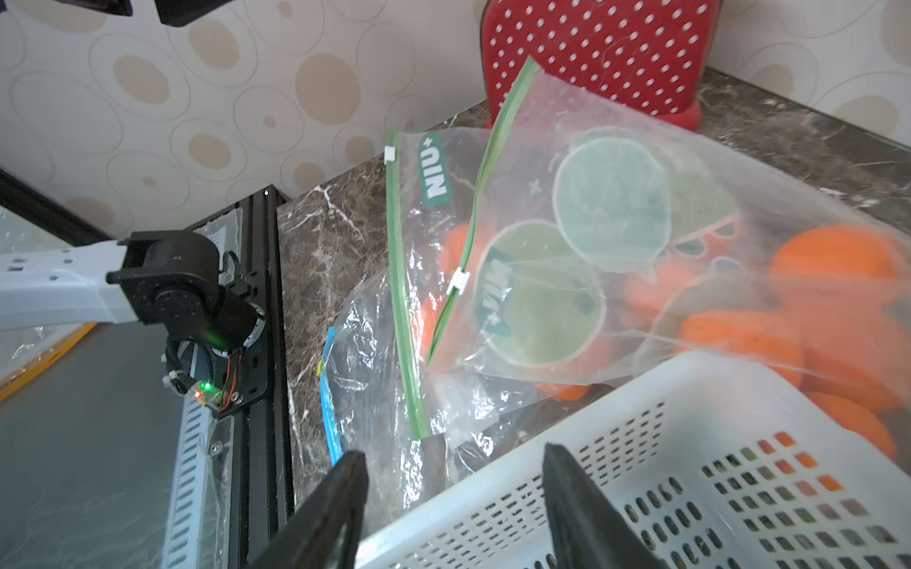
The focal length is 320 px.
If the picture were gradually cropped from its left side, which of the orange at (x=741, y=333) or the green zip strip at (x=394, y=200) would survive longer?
The orange
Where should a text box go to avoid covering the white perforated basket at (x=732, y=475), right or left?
Left
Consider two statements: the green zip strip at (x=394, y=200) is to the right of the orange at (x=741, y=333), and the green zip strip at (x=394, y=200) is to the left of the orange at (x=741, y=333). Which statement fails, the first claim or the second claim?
The first claim
